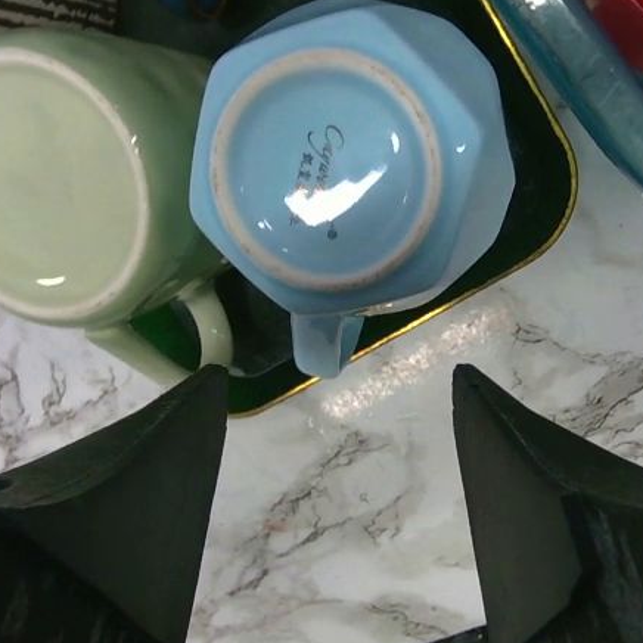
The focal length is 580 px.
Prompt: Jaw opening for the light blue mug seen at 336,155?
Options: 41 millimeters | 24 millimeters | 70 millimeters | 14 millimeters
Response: 70 millimeters

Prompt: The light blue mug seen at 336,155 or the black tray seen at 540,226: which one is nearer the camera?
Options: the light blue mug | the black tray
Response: the light blue mug

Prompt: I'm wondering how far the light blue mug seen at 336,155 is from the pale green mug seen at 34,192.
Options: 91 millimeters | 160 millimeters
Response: 91 millimeters

